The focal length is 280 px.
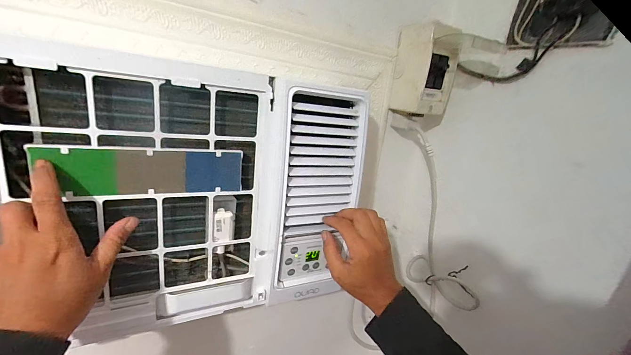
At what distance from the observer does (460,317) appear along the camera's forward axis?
1.804 feet

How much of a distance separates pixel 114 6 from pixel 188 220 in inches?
10.78

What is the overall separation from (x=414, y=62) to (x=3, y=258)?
57.6cm

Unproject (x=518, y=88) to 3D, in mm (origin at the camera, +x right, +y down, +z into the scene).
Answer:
(348, -153, 477)

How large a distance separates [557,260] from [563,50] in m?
0.338

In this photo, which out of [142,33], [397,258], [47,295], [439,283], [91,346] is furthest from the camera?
[397,258]

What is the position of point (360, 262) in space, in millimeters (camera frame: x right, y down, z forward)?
(60, 115, 372)

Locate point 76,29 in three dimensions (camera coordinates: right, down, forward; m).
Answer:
(-0.272, -0.168, 0.316)

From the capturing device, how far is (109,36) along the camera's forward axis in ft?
1.087

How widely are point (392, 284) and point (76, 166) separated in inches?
16.11

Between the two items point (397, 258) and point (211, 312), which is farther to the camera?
point (397, 258)

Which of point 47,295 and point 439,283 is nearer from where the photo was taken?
point 47,295

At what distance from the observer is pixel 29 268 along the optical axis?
0.240 meters

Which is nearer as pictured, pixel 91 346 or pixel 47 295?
pixel 47 295

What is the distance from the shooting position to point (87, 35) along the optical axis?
0.320 m

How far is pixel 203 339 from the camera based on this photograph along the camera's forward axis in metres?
0.604

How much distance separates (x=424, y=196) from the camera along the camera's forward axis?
0.625 m

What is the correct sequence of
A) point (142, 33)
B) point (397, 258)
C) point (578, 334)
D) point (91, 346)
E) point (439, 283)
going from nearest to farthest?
point (142, 33) < point (578, 334) < point (91, 346) < point (439, 283) < point (397, 258)

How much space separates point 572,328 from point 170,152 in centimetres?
60.8

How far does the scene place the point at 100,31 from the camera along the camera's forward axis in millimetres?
327

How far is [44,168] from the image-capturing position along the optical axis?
0.278m

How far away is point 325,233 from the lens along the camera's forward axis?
0.420m

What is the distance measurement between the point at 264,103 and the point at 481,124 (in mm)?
453
